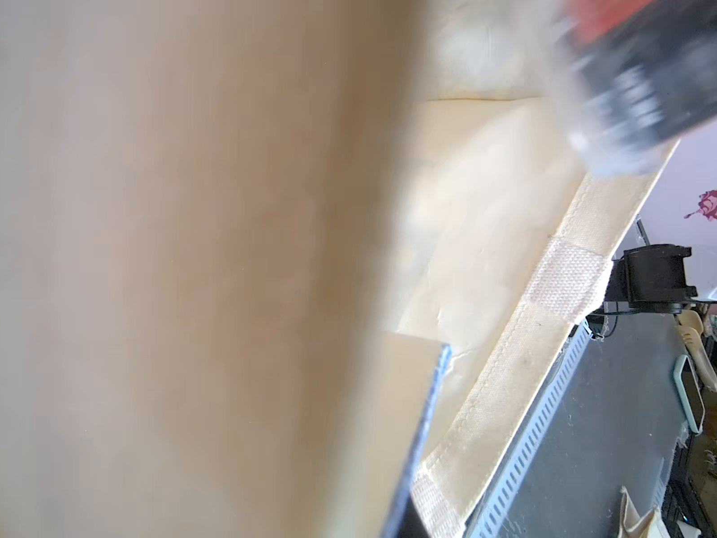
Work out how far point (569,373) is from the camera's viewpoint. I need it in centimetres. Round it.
approximately 48 centimetres
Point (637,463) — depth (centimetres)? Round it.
approximately 57 centimetres
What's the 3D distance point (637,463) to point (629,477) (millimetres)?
approximately 36 millimetres
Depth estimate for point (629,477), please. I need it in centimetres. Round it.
approximately 55 centimetres
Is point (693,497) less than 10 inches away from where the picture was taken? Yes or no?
no
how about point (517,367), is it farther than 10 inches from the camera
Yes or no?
no
